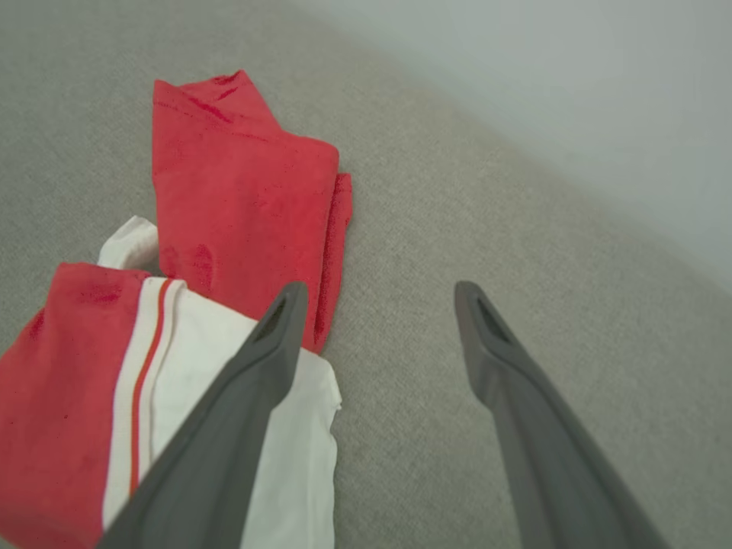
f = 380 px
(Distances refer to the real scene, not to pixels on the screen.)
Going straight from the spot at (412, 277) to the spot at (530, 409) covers 7.6 inches.
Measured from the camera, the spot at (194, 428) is 2.6 inches away.
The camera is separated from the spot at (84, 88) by 11.9 inches.
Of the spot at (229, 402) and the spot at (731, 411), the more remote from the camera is the spot at (731, 411).
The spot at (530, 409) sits 2.7 inches from the camera.
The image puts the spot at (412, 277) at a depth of 10.3 inches.
